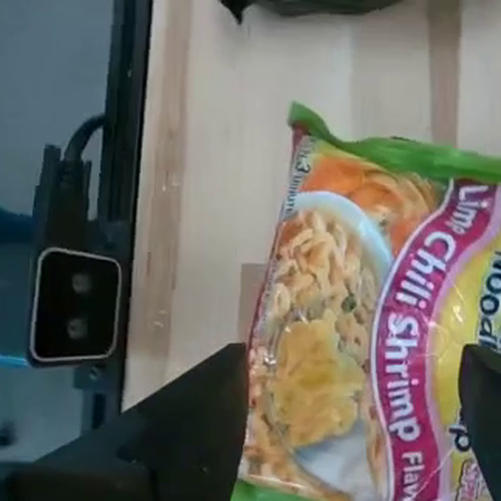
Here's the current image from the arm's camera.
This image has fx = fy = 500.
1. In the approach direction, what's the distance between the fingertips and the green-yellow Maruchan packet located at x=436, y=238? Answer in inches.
1.9
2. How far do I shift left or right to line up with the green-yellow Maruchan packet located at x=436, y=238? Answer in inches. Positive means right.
1.0
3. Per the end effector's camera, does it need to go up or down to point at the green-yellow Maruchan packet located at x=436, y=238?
up
